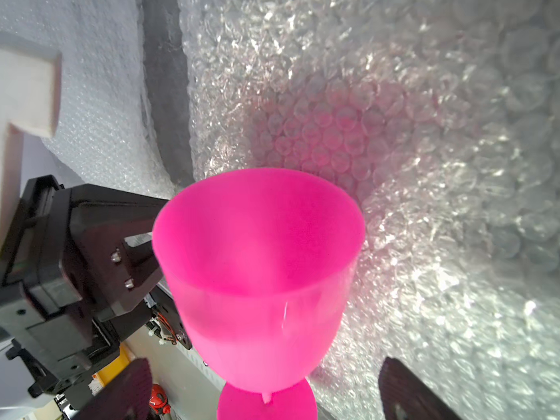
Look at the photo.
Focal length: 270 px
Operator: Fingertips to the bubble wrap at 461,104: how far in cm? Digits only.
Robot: 11.0
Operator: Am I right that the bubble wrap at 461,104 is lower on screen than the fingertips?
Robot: no
